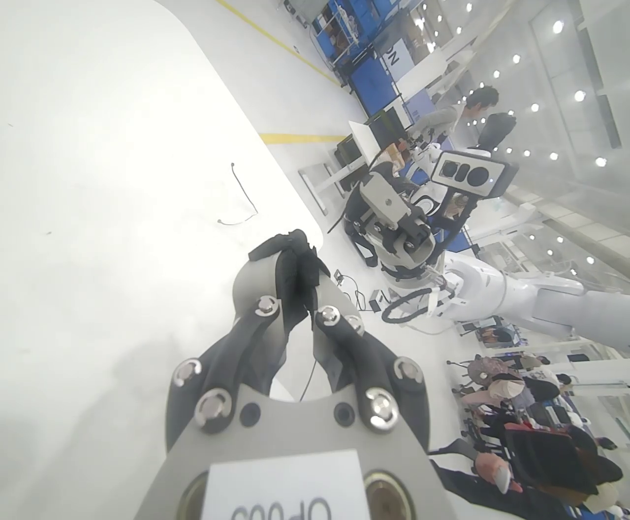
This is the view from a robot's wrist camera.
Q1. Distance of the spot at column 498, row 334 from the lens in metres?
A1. 4.062

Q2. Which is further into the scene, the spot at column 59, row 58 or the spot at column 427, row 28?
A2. spot at column 427, row 28

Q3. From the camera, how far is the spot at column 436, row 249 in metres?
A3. 0.266

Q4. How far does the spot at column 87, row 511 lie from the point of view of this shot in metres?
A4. 0.159

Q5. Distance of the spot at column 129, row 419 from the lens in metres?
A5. 0.193

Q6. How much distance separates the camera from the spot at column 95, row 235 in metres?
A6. 0.224

